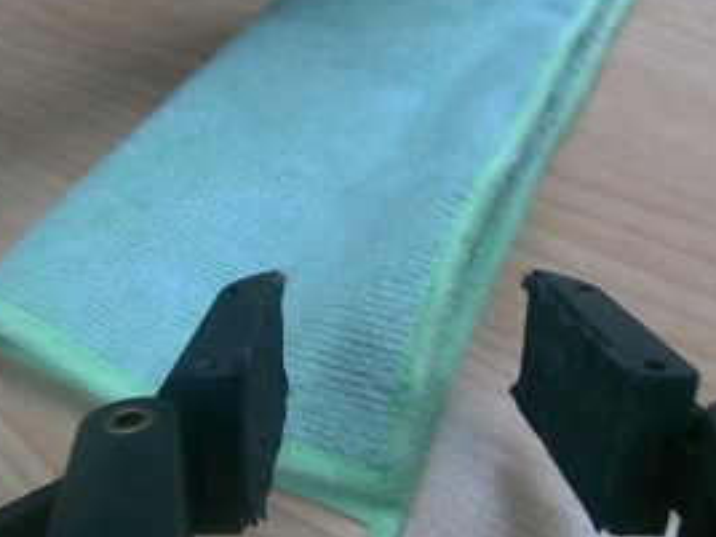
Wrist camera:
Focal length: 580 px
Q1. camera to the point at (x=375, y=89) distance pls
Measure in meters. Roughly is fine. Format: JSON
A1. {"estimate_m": 0.19}

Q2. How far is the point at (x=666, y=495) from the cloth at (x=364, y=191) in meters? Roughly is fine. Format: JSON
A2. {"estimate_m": 0.11}

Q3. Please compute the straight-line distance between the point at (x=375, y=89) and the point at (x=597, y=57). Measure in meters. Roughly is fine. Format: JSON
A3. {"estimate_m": 0.08}

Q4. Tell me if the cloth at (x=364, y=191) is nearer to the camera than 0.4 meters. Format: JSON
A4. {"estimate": true}

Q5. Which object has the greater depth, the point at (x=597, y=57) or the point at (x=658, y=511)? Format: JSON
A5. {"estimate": "point at (x=597, y=57)"}

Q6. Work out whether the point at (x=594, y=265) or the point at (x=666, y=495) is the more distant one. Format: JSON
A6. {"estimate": "point at (x=594, y=265)"}

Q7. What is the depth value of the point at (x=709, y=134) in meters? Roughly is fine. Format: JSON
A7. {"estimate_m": 0.18}

